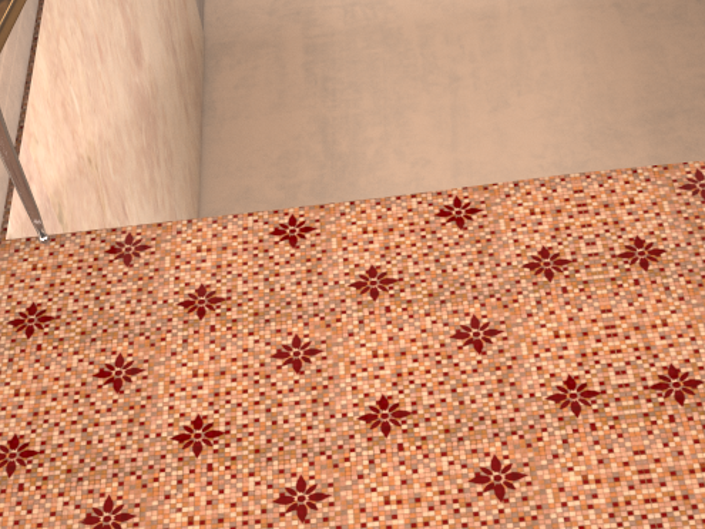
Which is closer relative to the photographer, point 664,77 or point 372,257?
point 372,257

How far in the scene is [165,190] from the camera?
7614 millimetres

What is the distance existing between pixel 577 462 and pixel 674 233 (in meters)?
0.97

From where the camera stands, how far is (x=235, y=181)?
352 inches

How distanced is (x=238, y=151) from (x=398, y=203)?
4938 mm

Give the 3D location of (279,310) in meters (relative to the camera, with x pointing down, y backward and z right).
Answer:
(0.15, -4.08, -0.24)

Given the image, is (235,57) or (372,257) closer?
(372,257)

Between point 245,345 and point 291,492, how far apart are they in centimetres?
59

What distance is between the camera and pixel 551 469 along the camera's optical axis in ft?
11.6

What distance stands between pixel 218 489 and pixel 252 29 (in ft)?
22.9

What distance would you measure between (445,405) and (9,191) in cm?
187

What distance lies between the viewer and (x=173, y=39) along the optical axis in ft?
28.1

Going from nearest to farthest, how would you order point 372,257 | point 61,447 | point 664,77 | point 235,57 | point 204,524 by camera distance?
point 204,524, point 61,447, point 372,257, point 664,77, point 235,57

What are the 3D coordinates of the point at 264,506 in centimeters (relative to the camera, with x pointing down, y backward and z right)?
(70, -357, -25)

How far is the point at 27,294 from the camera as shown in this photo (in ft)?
13.9

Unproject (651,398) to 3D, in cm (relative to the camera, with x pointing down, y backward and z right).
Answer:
(40, -368, 89)

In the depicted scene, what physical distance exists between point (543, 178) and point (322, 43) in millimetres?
5792

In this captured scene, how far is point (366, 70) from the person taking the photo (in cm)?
963

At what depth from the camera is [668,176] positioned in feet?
14.1

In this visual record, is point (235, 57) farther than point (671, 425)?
Yes

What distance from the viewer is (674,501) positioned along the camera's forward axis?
11.3 ft

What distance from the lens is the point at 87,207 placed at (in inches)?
223

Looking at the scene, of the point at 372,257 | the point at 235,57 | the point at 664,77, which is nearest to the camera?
the point at 372,257
